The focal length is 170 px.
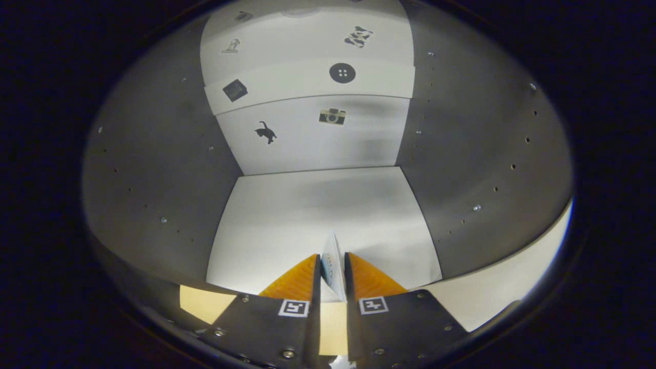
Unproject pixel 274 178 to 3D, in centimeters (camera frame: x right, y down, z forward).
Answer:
(-11.5, -3.1, 32.5)

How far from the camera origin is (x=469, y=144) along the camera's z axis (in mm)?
125

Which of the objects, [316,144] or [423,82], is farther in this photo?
[316,144]

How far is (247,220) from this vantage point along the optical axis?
255mm

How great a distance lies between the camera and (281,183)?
0.31 metres

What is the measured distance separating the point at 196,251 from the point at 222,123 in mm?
251

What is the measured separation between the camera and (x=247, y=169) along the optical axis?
0.33 m

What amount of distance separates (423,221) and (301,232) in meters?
0.19

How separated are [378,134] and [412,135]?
0.214 feet

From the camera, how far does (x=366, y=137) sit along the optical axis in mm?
292

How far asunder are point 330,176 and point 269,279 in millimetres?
231

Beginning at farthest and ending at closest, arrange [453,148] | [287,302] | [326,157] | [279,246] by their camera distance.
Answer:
[326,157] > [279,246] > [453,148] > [287,302]

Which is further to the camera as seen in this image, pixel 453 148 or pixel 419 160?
pixel 419 160

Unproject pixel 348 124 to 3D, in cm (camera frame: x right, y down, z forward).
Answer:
(2.9, -13.3, 26.8)

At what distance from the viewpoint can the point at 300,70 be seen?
18.3 centimetres

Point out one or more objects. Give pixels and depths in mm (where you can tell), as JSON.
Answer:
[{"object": "cat", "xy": [265, 132], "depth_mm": 267}, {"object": "white shelf floor", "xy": [307, 215], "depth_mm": 261}, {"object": "cabinet", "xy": [154, 169]}, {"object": "white back panel", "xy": [312, 138], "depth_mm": 288}, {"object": "button", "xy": [342, 73], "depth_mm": 190}]

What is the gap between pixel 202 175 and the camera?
0.20m

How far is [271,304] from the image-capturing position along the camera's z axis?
67 mm
